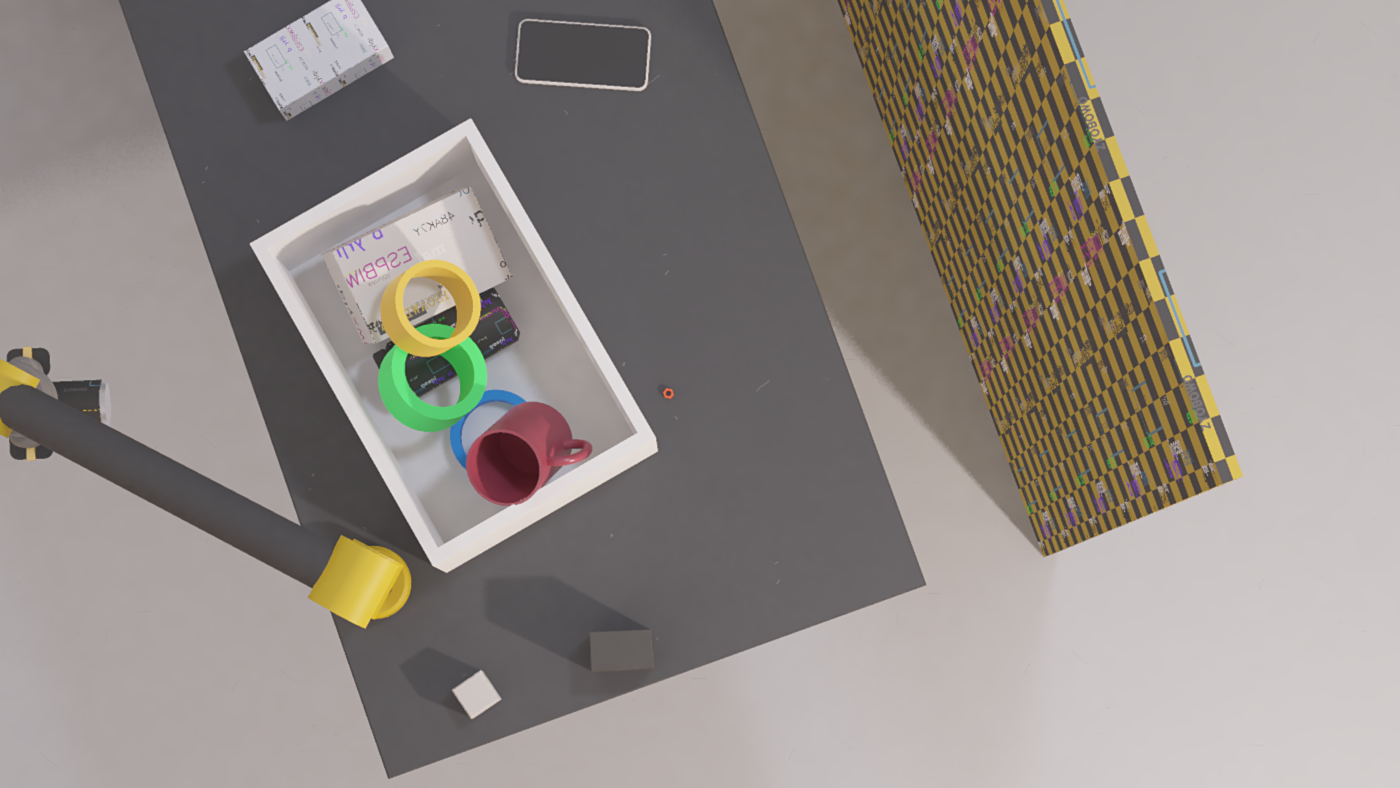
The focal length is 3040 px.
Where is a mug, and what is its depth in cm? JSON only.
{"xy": [522, 453], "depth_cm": 317.8}
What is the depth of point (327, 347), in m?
3.17
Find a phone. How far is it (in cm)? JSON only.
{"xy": [583, 55], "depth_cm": 329.4}
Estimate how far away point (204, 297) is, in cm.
416.1
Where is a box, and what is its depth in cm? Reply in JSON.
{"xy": [409, 245], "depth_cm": 316.6}
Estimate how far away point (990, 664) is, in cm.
411.3
